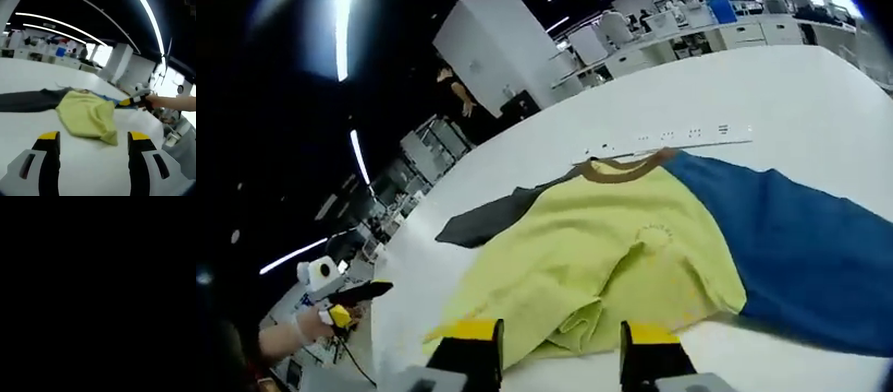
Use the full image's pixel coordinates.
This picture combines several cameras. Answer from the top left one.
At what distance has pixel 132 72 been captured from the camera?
172.22 inches

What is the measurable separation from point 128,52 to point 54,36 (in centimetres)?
486.6

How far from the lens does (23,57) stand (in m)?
1.305

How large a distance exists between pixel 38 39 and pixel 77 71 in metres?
5.691

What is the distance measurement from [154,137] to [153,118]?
34.6cm

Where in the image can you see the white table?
[8,135]

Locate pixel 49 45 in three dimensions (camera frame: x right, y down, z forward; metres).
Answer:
(-1.264, -1.380, 1.700)

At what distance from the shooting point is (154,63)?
3595 millimetres

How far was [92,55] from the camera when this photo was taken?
5.380 metres

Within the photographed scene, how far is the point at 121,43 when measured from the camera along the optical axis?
372.1 centimetres

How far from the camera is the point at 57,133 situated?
0.088 meters

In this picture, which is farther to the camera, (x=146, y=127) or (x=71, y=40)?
(x=71, y=40)

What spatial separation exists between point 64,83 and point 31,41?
610.5 cm

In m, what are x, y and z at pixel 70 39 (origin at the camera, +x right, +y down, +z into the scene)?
(-1.871, -4.060, 4.828)

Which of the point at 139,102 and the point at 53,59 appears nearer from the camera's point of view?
the point at 139,102

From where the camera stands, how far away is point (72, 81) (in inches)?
23.70

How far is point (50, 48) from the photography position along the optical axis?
5.805 feet
